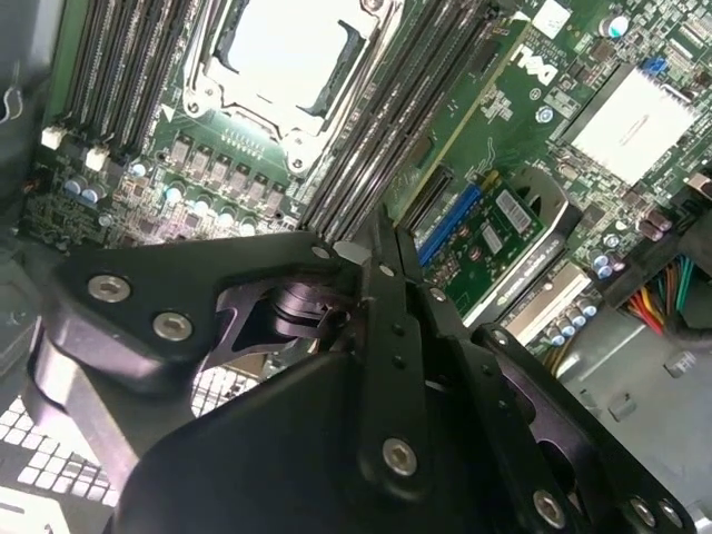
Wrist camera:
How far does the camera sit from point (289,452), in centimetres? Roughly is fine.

7

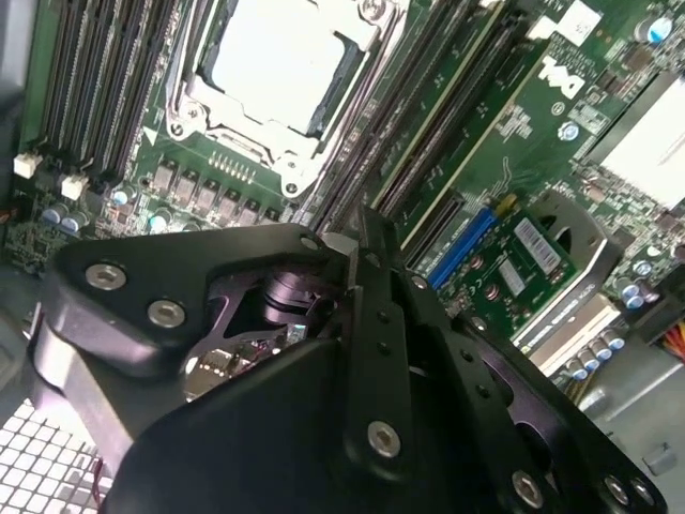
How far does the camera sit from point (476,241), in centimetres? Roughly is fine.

20

